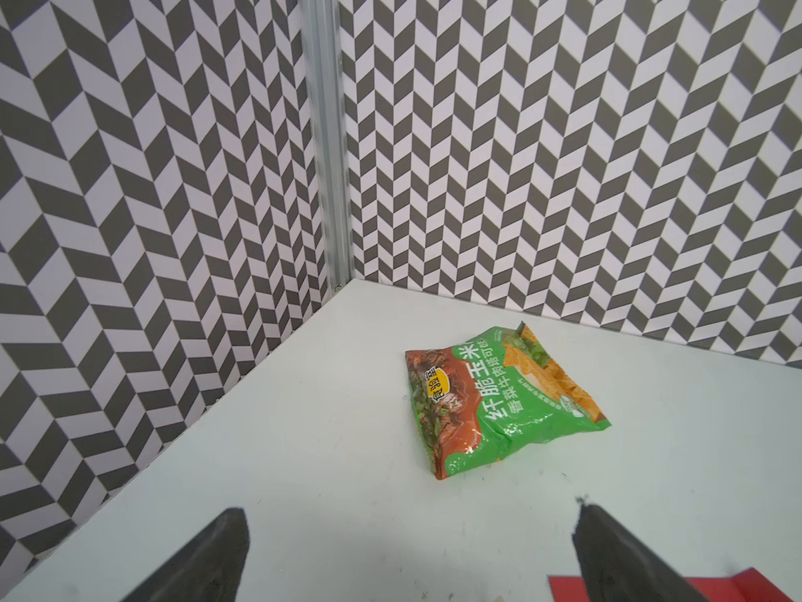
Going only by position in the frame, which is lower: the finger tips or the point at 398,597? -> the point at 398,597
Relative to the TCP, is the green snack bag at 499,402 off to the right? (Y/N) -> Y
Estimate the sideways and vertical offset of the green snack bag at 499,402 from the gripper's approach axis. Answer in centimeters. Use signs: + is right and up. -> (8.2, -8.3)
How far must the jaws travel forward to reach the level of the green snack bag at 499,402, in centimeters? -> 14.8
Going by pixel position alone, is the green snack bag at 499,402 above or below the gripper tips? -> above
